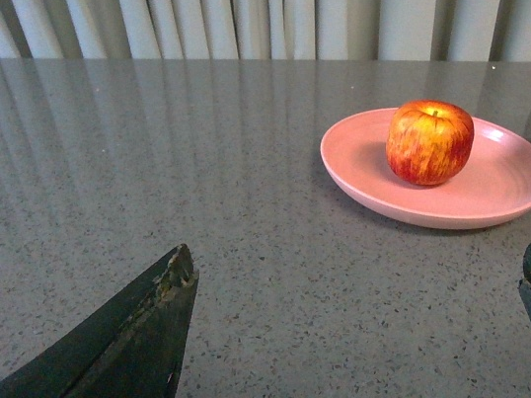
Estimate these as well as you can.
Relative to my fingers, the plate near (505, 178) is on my right.
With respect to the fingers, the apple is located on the right.
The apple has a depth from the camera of 30.0 centimetres.
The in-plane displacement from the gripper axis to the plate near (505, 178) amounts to 15.9 centimetres right and 11.3 centimetres down.
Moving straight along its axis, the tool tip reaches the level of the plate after 21.7 centimetres.
